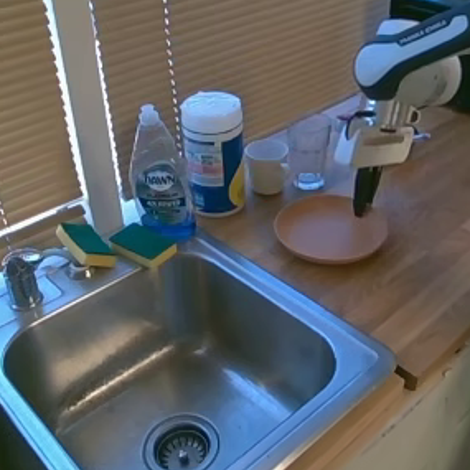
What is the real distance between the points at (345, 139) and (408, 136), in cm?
17.4
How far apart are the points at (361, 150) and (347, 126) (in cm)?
5.4
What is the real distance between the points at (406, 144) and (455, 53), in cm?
33.8
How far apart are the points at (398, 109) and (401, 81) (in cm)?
14.6
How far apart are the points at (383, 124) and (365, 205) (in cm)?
15.7
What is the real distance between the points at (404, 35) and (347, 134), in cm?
20.3
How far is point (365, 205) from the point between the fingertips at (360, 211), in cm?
2.3
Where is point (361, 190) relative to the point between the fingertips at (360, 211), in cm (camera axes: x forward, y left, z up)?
-2.8, 0.1, 4.0
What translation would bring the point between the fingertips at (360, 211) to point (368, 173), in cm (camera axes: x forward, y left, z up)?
-4.2, -0.9, 6.9
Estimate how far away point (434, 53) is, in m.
0.914
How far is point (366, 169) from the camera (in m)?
1.157
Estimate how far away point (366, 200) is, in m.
1.188
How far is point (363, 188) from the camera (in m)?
1.176
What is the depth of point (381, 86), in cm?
98.6
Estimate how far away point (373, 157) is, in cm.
114.7
